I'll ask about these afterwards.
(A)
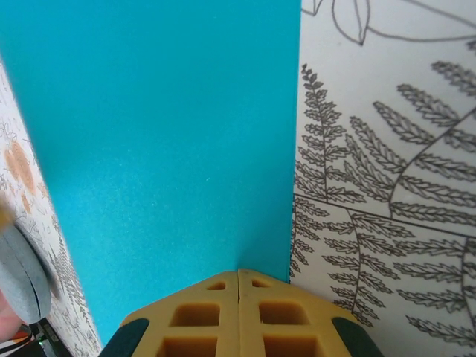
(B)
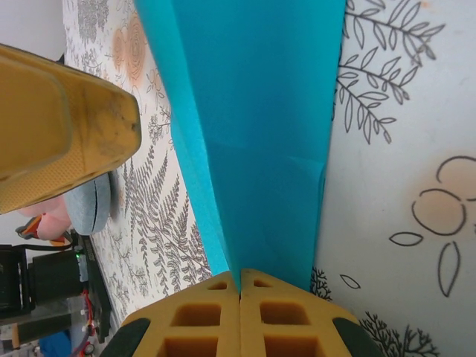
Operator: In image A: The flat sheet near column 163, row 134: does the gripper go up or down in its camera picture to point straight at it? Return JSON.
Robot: {"value": "up"}
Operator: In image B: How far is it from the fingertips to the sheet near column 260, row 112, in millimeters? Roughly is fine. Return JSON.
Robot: {"value_mm": 54}
